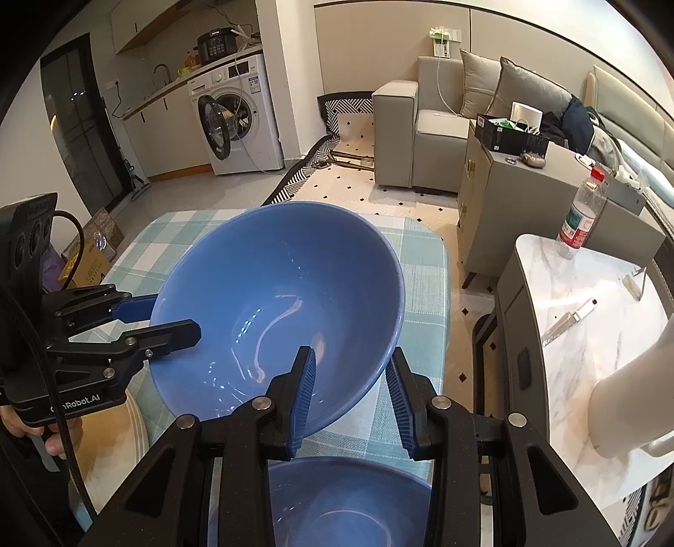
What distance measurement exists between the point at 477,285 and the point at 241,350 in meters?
0.82

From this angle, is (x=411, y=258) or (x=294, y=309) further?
(x=411, y=258)

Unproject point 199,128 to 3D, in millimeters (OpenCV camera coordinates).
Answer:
(-1085, -1152, 1342)

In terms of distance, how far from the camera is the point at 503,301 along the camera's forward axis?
507 mm

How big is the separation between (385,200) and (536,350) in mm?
1006

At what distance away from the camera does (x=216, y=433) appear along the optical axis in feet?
0.21

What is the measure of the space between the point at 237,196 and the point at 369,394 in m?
1.47

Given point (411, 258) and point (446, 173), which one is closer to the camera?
point (411, 258)

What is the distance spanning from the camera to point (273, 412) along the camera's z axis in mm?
72

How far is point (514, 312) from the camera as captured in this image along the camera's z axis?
17.41 inches

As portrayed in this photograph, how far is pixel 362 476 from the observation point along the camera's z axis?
118 mm

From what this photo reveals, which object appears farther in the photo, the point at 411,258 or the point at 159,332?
the point at 411,258

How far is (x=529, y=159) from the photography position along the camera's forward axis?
0.42 meters

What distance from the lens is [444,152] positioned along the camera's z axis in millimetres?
963

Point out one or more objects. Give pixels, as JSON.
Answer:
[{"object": "water bottle", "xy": [583, 215]}]

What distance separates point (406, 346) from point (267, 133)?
151.4 cm

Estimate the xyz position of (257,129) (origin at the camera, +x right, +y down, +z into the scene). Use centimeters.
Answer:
(-55.5, -95.5, 124.9)

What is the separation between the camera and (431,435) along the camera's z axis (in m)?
0.07
